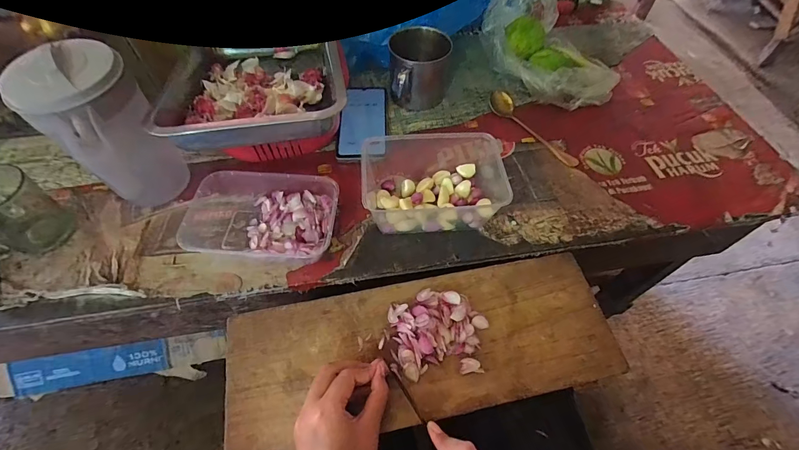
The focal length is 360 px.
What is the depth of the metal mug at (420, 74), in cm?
57.3
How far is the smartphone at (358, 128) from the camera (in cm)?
57.4
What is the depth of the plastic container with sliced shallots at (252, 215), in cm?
45.4
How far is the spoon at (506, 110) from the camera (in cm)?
57.1
